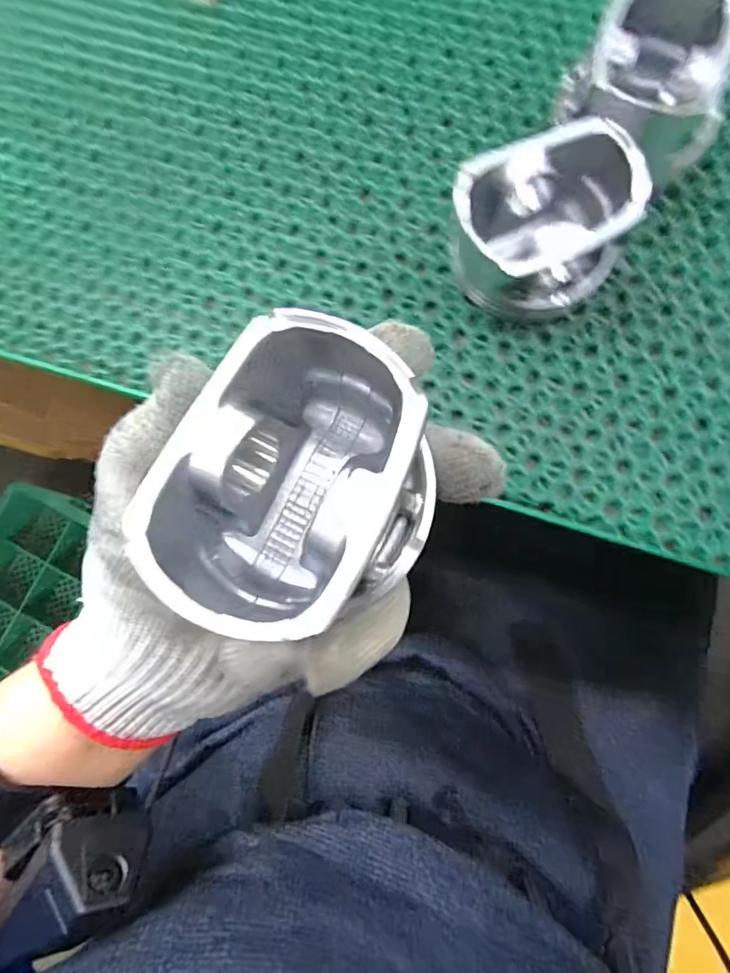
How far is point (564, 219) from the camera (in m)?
0.209
